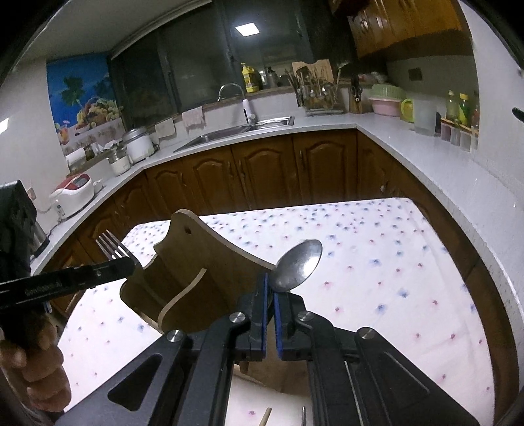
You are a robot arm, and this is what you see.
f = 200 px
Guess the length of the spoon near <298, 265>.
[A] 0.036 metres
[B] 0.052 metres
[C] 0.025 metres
[A]
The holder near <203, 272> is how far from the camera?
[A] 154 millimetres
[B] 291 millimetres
[A]
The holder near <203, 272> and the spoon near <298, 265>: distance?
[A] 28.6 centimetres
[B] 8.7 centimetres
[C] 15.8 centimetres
[B]
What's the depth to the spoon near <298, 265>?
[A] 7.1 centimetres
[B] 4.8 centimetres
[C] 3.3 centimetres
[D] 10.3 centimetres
[D]
